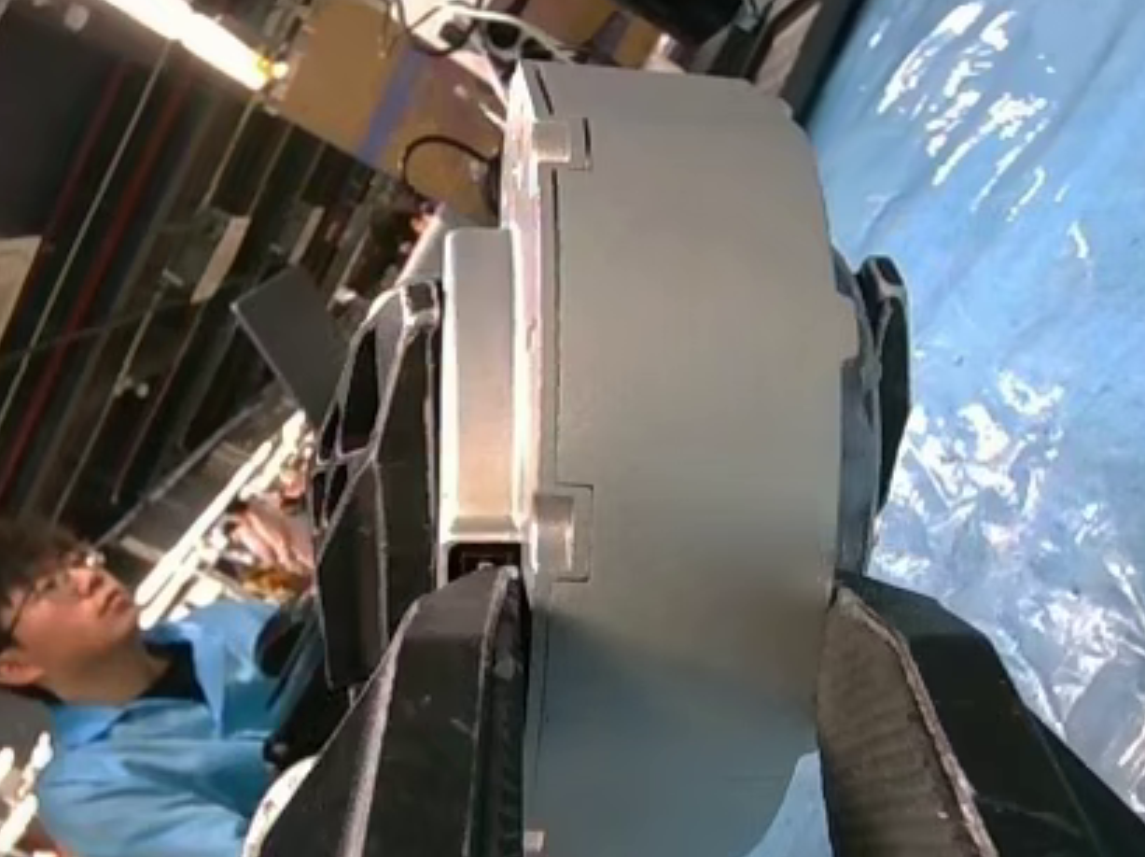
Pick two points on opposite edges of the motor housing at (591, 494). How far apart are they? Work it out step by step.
Physical size ≈ 4.2 cm
Edge pixels: (438, 494), (872, 494)
Apparent size = 872 − 438 = 434 px
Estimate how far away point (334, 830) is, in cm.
6.7
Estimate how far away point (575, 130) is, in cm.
9.9
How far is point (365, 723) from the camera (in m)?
0.07
